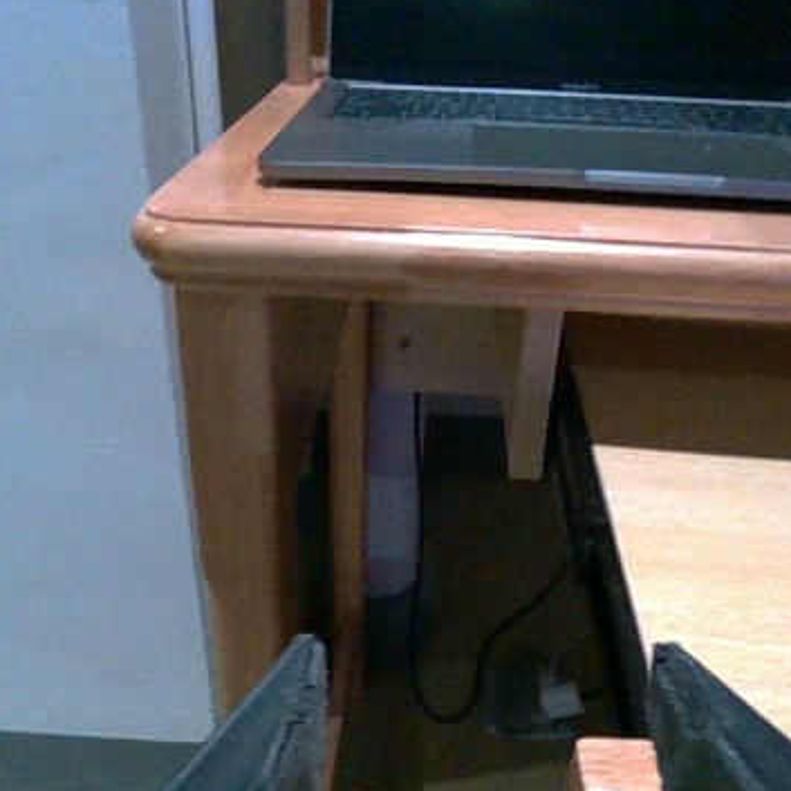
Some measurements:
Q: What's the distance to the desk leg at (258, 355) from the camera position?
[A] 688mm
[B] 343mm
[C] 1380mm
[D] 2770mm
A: B
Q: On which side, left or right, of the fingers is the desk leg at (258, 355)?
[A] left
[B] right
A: A
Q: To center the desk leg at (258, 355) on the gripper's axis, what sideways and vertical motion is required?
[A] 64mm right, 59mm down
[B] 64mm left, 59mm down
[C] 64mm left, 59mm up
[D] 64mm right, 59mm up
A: B
